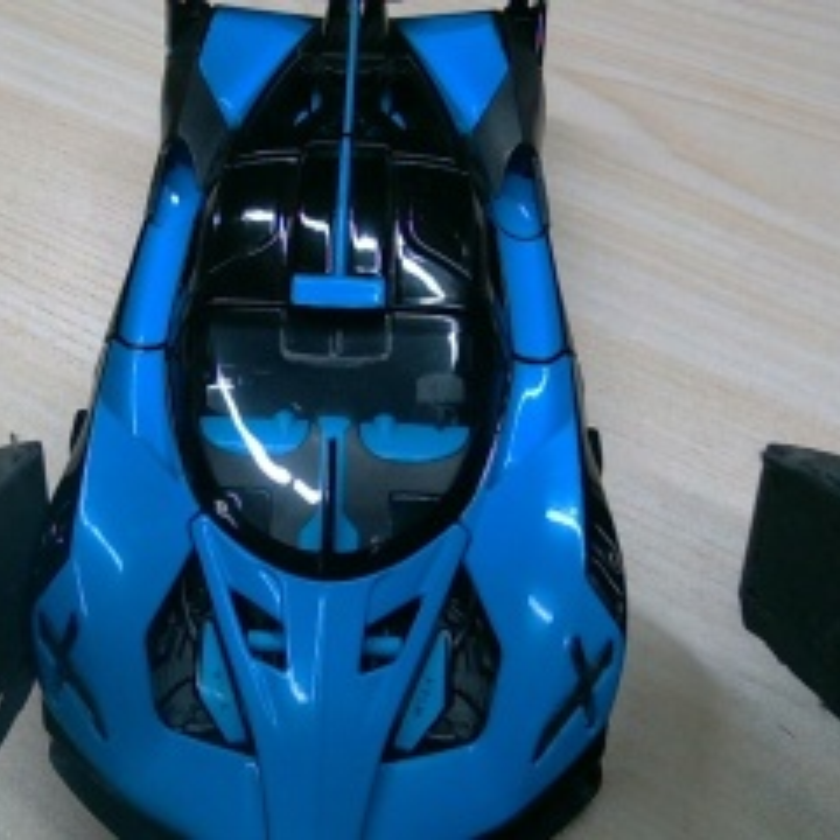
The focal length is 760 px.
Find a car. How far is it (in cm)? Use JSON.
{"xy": [330, 617], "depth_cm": 8.4}
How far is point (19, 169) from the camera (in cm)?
15.7
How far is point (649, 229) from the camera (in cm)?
14.8
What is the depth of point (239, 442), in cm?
9.3
